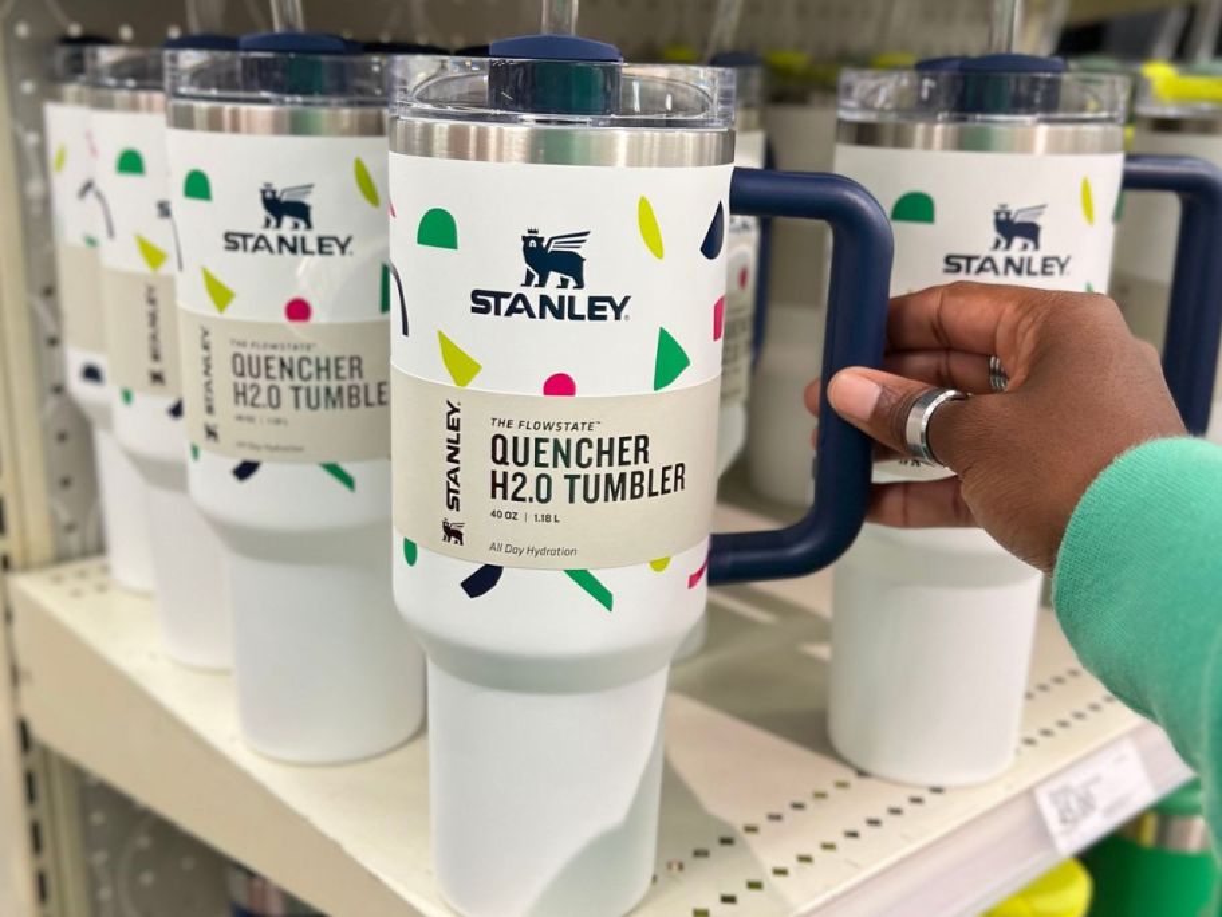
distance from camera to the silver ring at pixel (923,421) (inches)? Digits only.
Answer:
23.5
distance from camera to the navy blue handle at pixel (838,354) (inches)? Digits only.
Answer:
24.4
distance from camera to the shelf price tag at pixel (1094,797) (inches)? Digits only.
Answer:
29.6
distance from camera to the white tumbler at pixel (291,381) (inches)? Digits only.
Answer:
25.6
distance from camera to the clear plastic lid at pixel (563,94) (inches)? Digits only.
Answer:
21.5
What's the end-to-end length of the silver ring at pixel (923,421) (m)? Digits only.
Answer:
0.022
